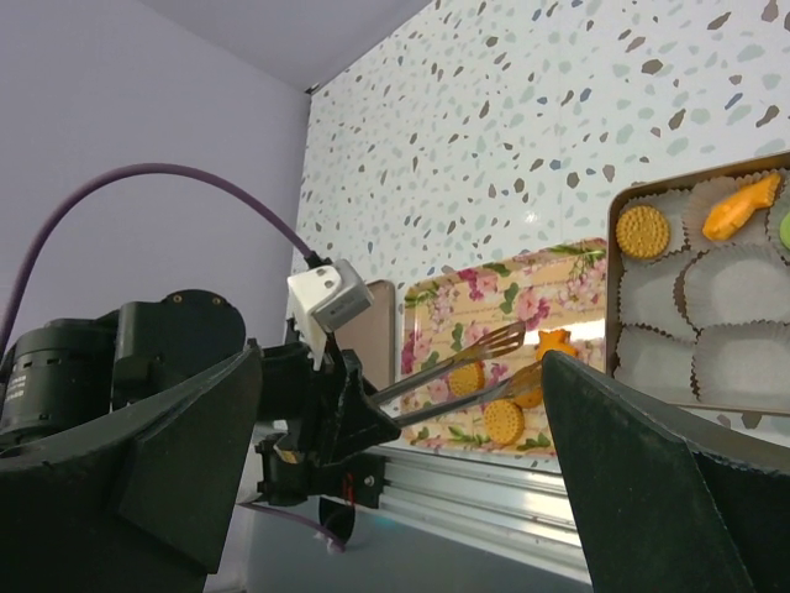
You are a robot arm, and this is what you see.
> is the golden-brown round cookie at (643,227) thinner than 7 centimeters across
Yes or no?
Yes
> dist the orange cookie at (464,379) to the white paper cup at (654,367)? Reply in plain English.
The 3D distance between the orange cookie at (464,379) and the white paper cup at (654,367) comes to 21.3 centimeters.
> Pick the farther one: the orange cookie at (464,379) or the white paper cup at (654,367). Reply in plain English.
Of the orange cookie at (464,379) and the white paper cup at (654,367), the more remote from the camera is the orange cookie.
